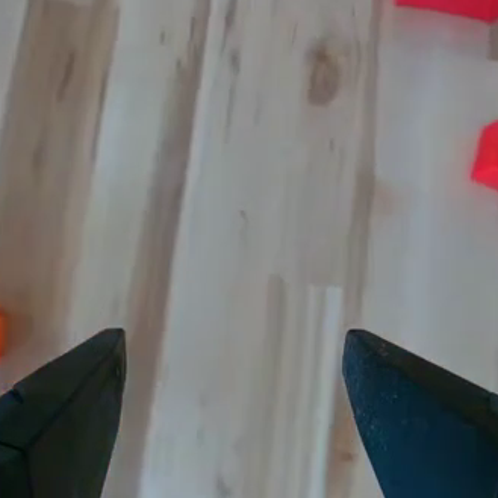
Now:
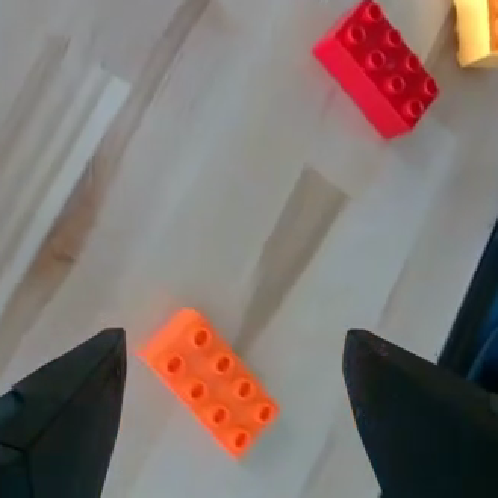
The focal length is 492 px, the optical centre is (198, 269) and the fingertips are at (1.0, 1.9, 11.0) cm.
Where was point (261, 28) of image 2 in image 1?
[421, 180]
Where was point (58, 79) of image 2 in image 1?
[288, 311]
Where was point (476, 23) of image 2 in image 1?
out of view
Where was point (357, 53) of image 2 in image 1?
out of view
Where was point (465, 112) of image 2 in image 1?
out of view
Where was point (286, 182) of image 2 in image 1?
[494, 304]
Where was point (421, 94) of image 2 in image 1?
out of view
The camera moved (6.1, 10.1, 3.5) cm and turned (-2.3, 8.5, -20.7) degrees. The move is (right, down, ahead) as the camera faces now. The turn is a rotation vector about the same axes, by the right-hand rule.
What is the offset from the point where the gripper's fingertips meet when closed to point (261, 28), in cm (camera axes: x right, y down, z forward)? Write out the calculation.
Same point in image 1: (421, 180)
Lens distortion: small
Corrected for the turn = (421, 180) rotated by (2.3, -8.5, 20.7) degrees = (359, 233)
Shift in y = 233 - 28 = 205 px
Pixels from centre = 233 - 269 = -36 px
Depth = (focal length * move down - pixels from centre * move ahead) / shift = (492 * 10.1 - (-36) * 3.5) / 205 = (4969.2 - (-126)) / 205 = 5095.2 / 205 = 24.9 cm
Right of the camera = (x - centre x) * depth / focal length = (261 - 198) * 24.9 / 492 = 3.2 cm
Down from the camera = (y - centre y) * depth / focal length = (28 - 269) * 24.9 / 492 = -12.2 cm
Offset = (right, down, depth) - fingertips = (3.2, -12.2, 24.9) - (1.0, 1.9, 11.0) = (2.2, -14.1, 13.9) cm
If I closed now, would that point be between the fingertips? no
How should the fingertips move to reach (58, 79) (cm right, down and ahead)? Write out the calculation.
Same point in image 1: (288, 311)
Lens distortion: small
Corrected for the turn = (288, 311) rotated by (2.3, -8.5, 20.7) degrees = (199, 307)
Shift in y = 307 - 79 = 228 px
Pixels from centre = 307 - 269 = 38 px
Depth = (focal length * move down - pixels from centre * move ahead) / shift = (492 * 10.1 - 38 * 3.5) / 228 = (4969.2 - 133) / 228 = 4836.2 / 228 = 21.2 cm
Right of the camera = (x - centre x) * depth / focal length = (58 - 198) * 21.2 / 492 = -6.0 cm
Down from the camera = (y - centre y) * depth / focal length = (79 - 269) * 21.2 / 492 = -8.2 cm
Offset = (right, down, depth) - fingertips = (-6.0, -8.2, 21.2) - (1.0, 1.9, 11.0) = (-7.0, -10.1, 10.2) cm
If I closed now, would that point be between the fingertips? no
